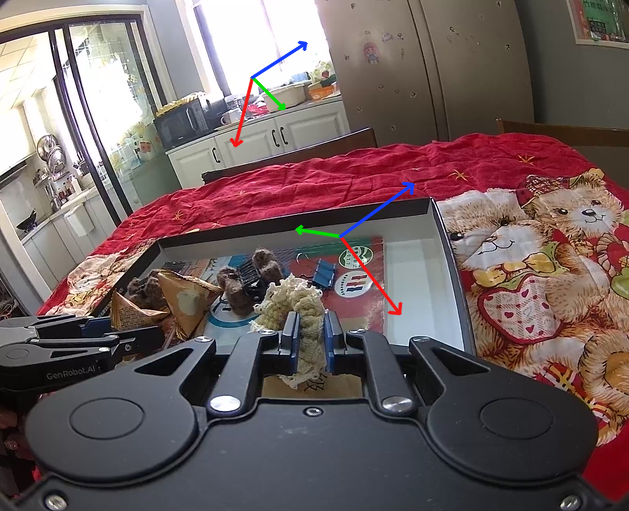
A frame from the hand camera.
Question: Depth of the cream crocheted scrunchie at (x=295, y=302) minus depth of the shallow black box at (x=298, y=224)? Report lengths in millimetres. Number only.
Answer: -126

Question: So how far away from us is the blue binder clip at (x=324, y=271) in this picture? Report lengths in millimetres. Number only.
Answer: 233

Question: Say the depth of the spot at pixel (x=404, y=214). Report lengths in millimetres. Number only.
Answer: 243

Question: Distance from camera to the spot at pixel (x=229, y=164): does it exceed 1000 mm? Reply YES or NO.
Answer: YES.

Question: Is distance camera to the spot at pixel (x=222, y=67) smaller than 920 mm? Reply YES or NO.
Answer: NO.

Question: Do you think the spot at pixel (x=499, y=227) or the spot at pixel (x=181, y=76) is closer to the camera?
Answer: spot at pixel (x=499, y=227)

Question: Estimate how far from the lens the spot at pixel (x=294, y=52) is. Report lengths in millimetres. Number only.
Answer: 1744

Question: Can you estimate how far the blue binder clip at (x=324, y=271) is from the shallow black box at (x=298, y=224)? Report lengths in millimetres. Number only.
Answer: 62

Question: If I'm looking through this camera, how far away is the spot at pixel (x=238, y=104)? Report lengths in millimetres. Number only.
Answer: 1806

